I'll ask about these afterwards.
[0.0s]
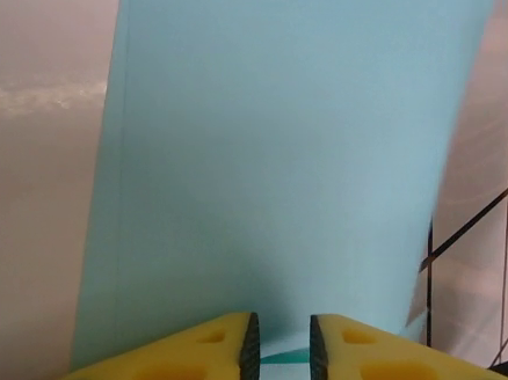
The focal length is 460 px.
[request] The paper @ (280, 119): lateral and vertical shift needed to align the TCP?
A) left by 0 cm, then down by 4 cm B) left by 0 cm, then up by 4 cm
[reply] B
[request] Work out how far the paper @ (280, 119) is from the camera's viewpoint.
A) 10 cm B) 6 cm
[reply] A
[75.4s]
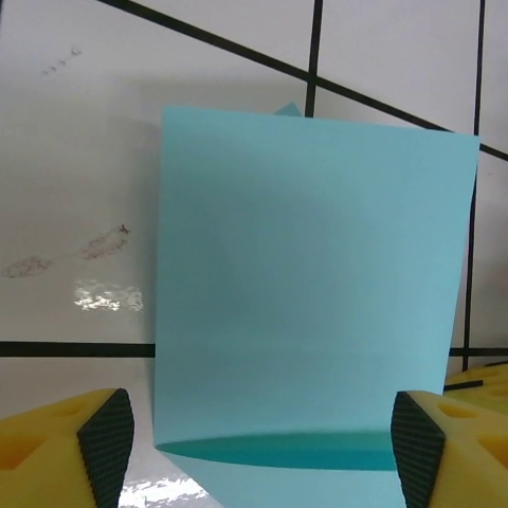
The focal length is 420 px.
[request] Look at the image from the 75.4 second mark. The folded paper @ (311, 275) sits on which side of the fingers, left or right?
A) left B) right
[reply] B
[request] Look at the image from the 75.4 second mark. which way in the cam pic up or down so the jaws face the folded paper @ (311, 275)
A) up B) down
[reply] A
